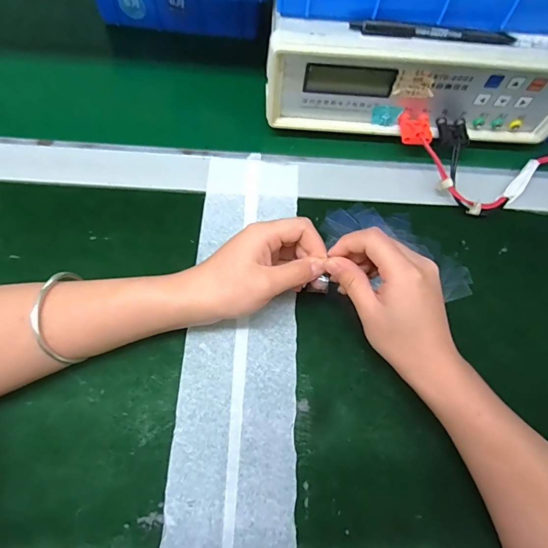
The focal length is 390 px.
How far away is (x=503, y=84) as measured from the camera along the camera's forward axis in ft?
1.136

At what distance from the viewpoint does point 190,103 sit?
514 millimetres

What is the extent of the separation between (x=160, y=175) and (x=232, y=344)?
182 millimetres

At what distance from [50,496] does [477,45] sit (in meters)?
0.474

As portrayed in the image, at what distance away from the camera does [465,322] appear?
0.331 metres

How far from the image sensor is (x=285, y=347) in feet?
1.046

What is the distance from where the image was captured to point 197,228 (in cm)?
35.5

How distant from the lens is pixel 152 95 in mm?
510

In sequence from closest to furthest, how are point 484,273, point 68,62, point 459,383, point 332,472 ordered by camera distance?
1. point 459,383
2. point 332,472
3. point 484,273
4. point 68,62

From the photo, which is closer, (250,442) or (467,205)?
(250,442)

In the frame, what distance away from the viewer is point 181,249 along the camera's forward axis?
0.346m

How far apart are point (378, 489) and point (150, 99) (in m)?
0.512

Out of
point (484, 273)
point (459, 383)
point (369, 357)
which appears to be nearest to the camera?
point (459, 383)

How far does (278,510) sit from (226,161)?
308 millimetres

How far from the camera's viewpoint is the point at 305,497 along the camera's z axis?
277mm

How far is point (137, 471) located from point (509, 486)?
251 millimetres

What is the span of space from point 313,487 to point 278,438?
0.136 feet

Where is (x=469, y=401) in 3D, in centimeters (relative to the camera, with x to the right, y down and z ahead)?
(12.7, 8.3, 25.0)

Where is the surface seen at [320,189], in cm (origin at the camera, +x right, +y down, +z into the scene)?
(4.6, -8.4, 38.0)

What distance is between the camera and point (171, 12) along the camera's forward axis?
1.406 feet

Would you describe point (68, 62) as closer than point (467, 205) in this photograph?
No

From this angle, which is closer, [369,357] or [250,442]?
[250,442]

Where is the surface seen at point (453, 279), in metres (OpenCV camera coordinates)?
(0.164, 0.005, 0.350)
